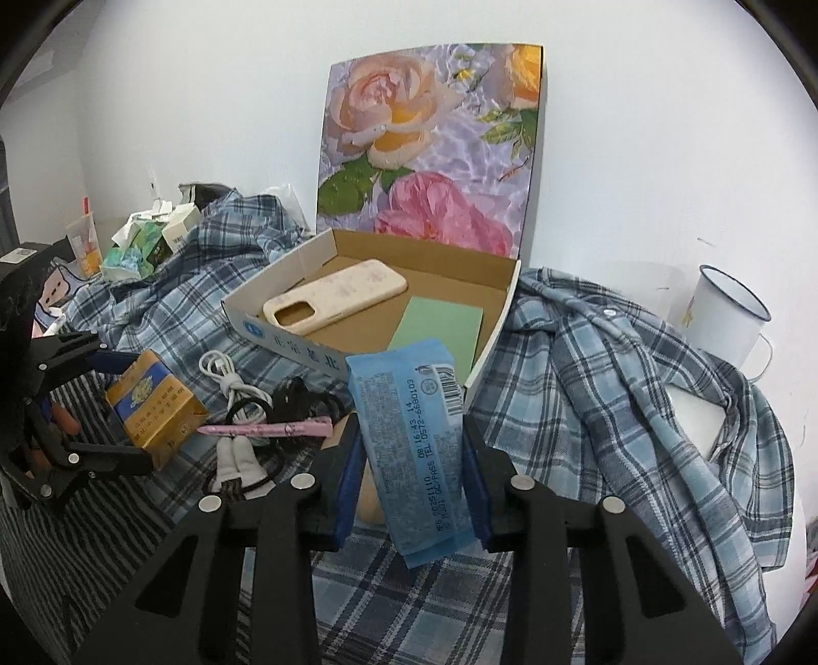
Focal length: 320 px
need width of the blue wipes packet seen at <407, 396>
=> 32 millimeters.
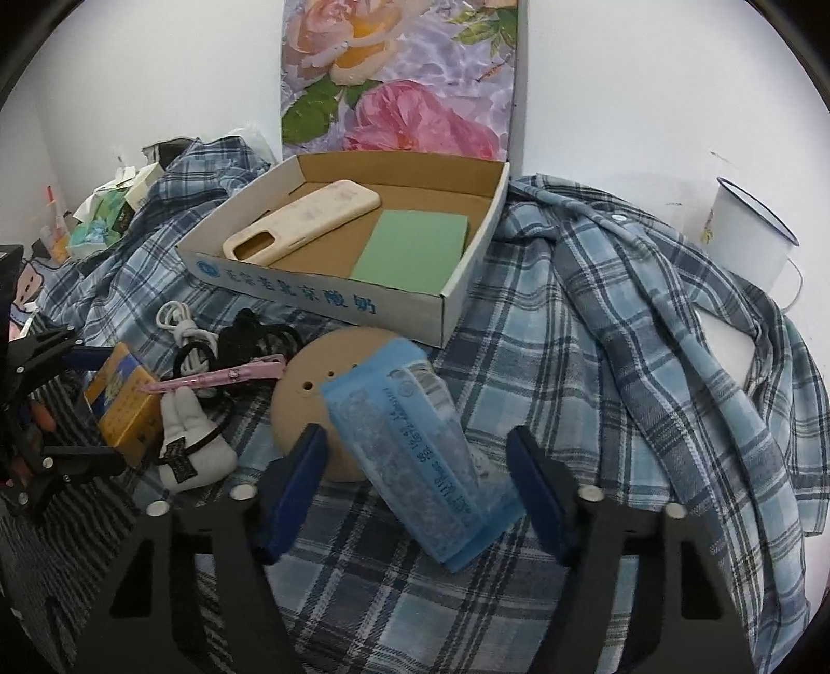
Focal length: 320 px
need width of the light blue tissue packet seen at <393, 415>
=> 34 millimeters.
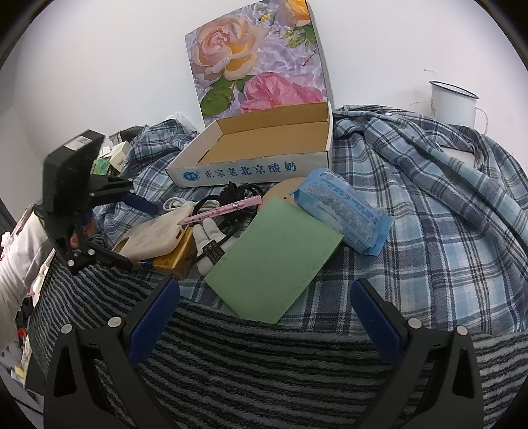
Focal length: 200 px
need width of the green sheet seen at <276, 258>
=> 63 millimeters.
